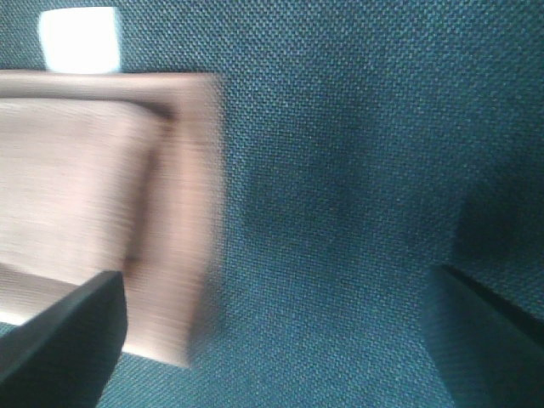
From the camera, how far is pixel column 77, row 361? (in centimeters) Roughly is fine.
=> 9 centimeters
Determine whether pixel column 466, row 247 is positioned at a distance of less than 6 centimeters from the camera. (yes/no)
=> No
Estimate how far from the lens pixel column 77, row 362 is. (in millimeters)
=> 93 millimeters
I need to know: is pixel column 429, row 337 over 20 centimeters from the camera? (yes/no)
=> No
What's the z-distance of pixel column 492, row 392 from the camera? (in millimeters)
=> 88 millimeters
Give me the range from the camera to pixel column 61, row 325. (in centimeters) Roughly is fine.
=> 9 centimeters
